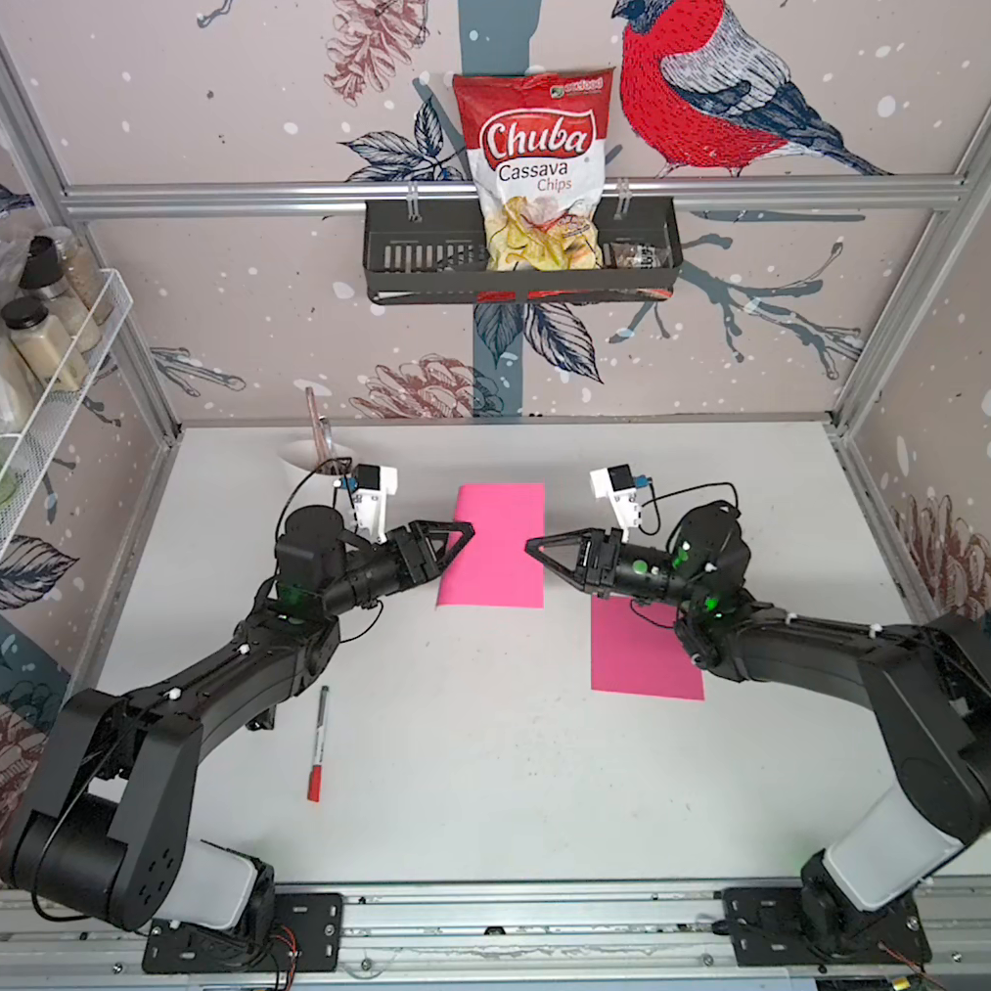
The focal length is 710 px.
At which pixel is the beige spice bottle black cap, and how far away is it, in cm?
(43, 343), 77.3 cm
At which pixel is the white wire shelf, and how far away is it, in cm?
(43, 312), 77.3 cm
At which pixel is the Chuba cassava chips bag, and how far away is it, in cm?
(535, 140), 81.3 cm
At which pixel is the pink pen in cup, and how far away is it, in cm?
(320, 427), 105.5 cm
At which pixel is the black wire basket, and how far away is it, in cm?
(412, 246), 96.4 cm
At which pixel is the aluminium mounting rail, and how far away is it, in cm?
(1, 940), 75.9 cm
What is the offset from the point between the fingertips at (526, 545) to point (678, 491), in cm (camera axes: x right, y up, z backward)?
16.5, 6.1, 2.2
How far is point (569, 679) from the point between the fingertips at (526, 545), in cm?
23.5
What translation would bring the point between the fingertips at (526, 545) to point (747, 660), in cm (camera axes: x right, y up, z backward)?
19.5, -9.5, 14.1
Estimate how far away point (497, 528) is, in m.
0.815
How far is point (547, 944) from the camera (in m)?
0.740
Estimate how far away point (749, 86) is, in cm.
88.4
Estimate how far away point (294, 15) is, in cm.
81.4
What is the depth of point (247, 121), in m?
0.899
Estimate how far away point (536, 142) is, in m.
0.814
